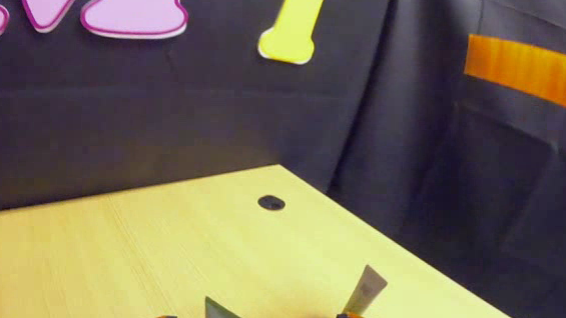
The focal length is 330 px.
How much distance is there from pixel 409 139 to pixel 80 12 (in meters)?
0.84

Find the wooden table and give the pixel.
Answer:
[68, 260]

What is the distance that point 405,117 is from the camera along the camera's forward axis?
845mm

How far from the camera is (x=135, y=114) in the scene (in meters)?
0.44

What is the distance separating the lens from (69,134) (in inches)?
14.84

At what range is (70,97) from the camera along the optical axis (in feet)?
1.16

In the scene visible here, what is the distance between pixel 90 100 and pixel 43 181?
0.16 meters

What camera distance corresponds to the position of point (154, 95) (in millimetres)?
445

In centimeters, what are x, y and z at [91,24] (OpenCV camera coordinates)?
(-23.0, -19.4, 31.2)

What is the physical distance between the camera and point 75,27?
1.006ft

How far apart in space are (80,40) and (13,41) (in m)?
0.09

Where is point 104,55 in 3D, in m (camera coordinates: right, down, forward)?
(-0.232, -0.160, 0.357)

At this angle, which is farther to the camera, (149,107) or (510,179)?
(510,179)

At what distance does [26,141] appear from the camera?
0.34m

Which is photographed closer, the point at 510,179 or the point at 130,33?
the point at 130,33

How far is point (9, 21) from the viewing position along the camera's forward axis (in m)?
0.24

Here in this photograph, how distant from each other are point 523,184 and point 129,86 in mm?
890
